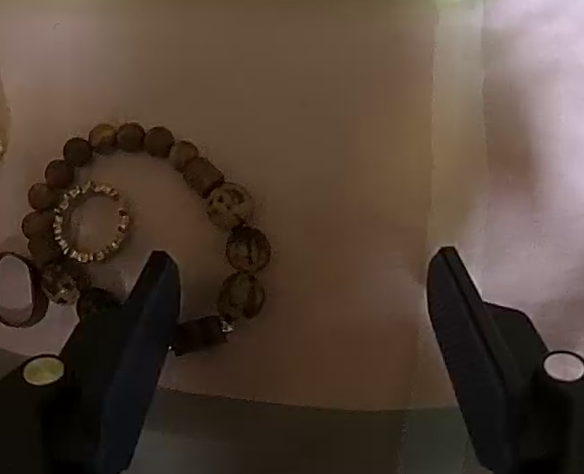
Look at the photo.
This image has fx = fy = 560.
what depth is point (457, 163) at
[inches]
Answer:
Estimated at 6 in.
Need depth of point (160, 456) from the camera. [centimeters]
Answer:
Depth: 13 cm.
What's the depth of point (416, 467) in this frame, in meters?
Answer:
0.13 m or so.
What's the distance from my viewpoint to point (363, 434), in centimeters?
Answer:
It's 13 cm away.
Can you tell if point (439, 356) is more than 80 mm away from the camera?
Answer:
Yes.
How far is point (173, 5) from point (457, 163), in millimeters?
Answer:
Roughly 94 mm.
